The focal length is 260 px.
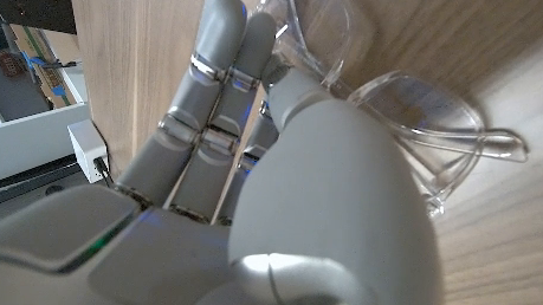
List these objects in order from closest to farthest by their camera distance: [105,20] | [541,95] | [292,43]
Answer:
[541,95], [292,43], [105,20]

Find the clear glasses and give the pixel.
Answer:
[403,123]

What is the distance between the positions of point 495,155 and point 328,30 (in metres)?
0.09

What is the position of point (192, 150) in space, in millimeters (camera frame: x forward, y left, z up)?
(107, 32, 0)

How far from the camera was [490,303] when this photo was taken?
5.15 inches

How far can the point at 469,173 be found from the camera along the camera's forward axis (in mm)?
116

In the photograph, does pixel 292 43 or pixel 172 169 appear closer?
pixel 172 169

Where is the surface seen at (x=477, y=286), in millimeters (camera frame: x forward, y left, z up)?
(132, -109, -66)

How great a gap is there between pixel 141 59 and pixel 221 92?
0.736 feet

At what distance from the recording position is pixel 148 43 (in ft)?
0.87

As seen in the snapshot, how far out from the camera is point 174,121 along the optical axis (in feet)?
0.34

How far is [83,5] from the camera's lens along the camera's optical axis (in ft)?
1.10

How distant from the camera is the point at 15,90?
167.8 centimetres

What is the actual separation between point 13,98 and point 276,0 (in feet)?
7.20

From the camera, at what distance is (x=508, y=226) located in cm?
11.3

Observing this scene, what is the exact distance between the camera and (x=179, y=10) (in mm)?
213

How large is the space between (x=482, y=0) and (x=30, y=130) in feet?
5.99
